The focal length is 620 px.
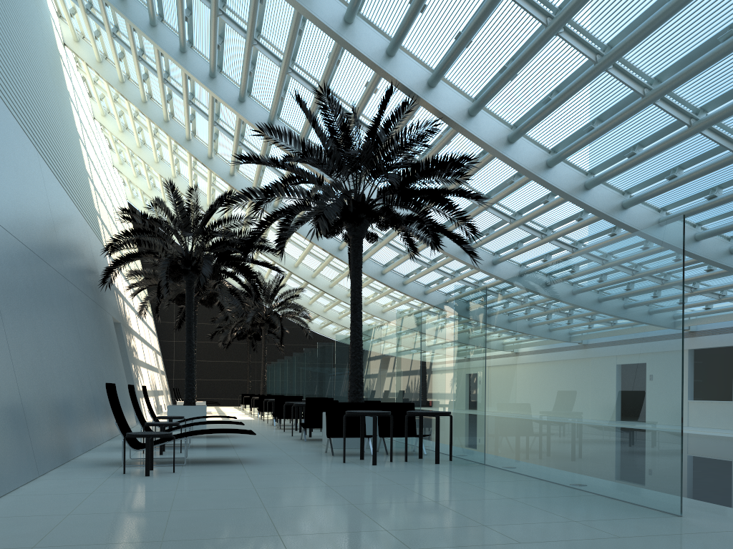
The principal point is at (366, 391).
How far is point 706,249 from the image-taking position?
44.8ft

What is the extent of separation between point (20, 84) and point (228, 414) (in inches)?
687

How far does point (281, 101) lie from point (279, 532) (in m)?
14.9

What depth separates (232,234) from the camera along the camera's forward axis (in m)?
15.5

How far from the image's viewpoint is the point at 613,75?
31.9ft

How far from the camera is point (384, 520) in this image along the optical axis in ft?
17.0

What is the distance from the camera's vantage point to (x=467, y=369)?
9173 millimetres

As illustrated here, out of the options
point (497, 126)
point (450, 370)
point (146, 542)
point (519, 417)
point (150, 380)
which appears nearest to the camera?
point (146, 542)

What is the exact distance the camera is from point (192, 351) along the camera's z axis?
17.0 metres

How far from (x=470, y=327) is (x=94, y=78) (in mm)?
22846

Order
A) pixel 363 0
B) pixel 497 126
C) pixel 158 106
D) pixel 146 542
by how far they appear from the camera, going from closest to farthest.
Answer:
pixel 146 542 < pixel 363 0 < pixel 497 126 < pixel 158 106

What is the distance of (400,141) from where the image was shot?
10.8 m

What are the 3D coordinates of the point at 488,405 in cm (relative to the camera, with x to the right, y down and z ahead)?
(179, 22, 914)

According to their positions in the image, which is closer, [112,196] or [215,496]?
[215,496]

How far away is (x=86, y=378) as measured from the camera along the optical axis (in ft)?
39.4

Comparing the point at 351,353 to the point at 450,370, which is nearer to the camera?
the point at 450,370

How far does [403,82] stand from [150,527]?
10.2 m

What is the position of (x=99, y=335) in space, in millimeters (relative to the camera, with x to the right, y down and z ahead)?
(-6388, -1316, 14951)

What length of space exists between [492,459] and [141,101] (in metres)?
19.9

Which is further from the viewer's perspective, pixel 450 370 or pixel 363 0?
pixel 363 0

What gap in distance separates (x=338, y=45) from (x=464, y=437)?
8432 mm

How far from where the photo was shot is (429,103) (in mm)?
12027

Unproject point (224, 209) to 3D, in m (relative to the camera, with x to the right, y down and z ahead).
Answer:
(-2.63, -3.36, 11.55)
